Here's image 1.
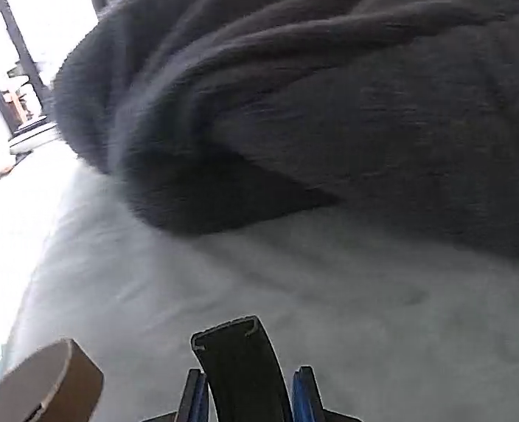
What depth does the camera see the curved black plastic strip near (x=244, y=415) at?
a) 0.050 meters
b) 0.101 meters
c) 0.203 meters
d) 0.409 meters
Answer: b
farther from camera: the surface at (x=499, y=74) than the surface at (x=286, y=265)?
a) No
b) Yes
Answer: a
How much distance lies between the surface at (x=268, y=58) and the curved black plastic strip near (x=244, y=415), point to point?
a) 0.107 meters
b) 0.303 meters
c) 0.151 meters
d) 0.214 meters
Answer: d
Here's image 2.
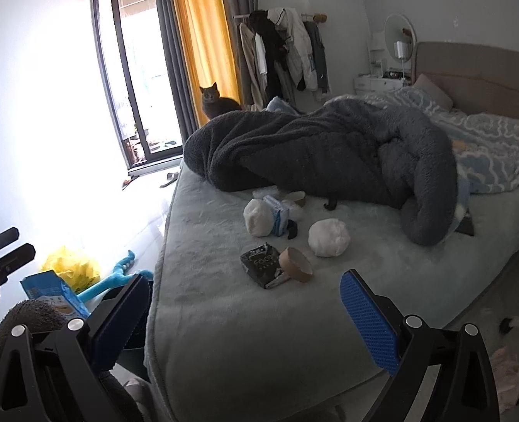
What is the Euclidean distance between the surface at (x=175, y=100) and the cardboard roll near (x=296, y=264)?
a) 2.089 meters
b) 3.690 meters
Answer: a
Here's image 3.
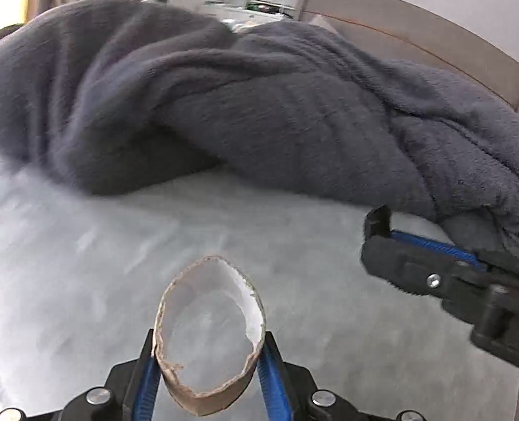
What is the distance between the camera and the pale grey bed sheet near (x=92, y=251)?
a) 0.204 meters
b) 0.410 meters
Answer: a
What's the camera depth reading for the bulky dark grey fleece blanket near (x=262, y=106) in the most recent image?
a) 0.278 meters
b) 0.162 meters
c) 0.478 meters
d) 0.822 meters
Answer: a
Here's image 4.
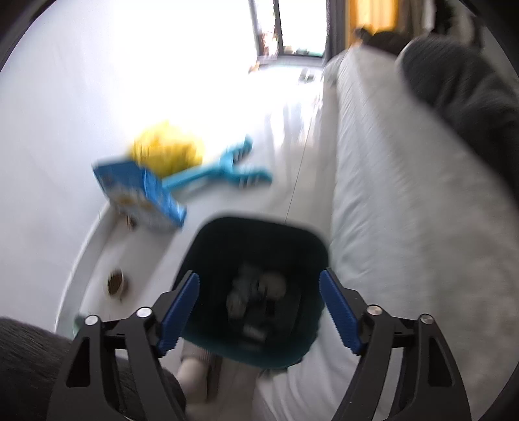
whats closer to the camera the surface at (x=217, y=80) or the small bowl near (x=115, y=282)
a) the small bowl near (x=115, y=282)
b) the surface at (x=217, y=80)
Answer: a
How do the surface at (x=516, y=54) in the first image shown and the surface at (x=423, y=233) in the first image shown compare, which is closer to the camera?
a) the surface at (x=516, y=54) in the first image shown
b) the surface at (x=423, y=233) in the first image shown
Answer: a
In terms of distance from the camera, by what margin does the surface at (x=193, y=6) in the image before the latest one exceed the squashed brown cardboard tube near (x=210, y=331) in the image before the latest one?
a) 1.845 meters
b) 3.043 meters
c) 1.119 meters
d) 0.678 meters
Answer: a
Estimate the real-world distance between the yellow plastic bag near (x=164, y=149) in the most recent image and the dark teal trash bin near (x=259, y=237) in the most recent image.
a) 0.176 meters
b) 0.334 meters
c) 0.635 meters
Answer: c
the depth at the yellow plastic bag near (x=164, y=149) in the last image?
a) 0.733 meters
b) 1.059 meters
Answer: a
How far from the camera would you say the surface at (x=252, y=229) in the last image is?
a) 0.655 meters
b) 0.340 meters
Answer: b
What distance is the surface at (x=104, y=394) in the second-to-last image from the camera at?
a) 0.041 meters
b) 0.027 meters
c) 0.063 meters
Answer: c
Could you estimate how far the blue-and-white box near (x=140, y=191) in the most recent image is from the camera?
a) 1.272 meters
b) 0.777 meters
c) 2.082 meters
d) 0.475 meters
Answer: d
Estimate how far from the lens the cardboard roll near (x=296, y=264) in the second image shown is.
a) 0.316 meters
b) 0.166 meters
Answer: a
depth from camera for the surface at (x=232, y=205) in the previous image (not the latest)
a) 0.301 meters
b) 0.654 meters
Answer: a
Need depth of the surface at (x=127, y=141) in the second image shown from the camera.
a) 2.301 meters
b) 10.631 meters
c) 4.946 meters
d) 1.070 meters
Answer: a
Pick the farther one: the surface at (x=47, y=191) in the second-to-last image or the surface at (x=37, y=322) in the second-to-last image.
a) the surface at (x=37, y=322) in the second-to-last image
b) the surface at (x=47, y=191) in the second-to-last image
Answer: b
